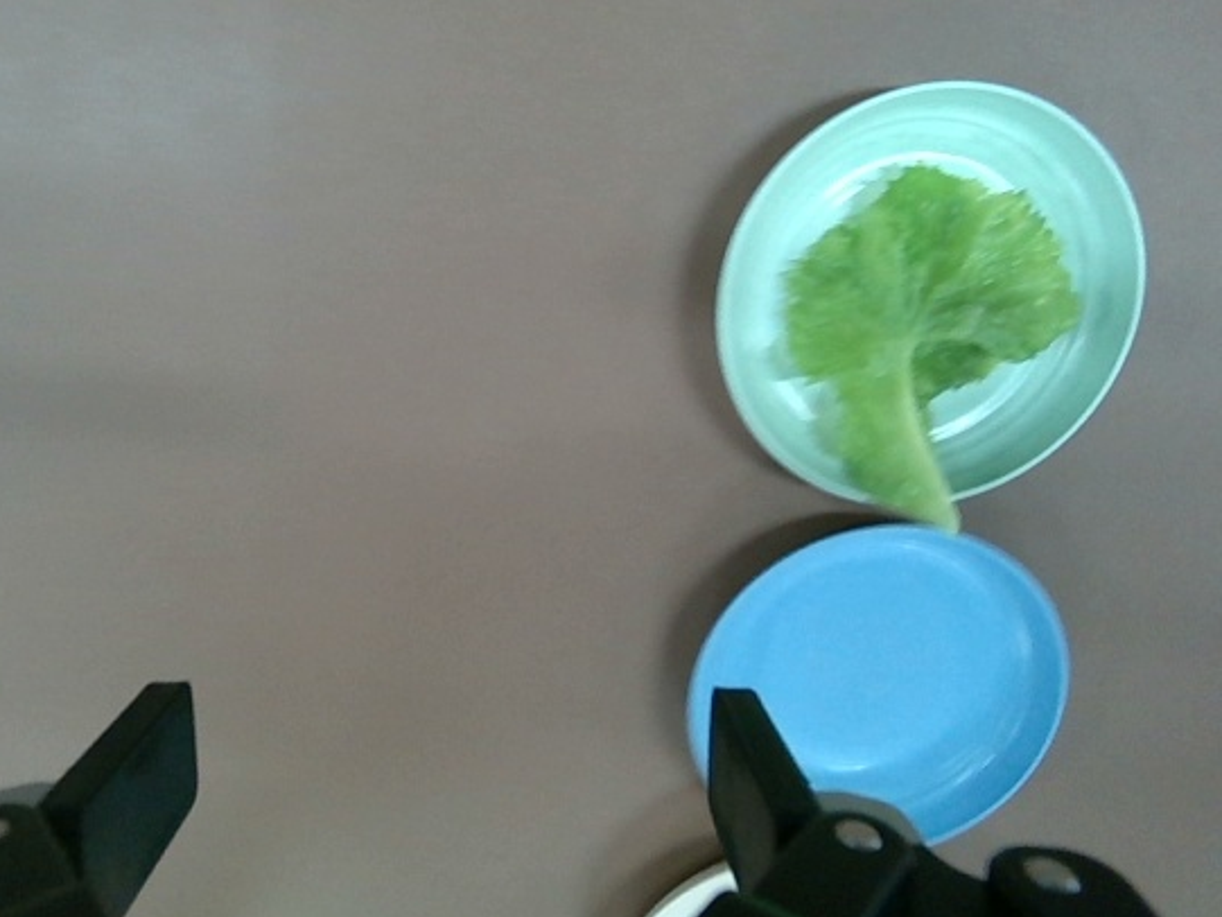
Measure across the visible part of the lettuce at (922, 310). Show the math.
True size ≈ 14.0 cm
Endpoints: (841, 454), (989, 191)
Size in the image = sqrt((989 - 841)^2 + (454 - 191)^2) = 302 px
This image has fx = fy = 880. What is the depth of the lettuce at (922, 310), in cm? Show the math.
Distance = focal length * true size / size in the image = 880 * 14.0 / 302 = 40.8 cm
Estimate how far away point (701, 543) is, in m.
0.464
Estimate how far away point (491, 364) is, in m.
0.439
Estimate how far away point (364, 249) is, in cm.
42.4
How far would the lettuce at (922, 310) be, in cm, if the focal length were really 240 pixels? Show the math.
Distance = focal length * true size / size in the image = 240 * 14.0 / 302 = 11.1 cm
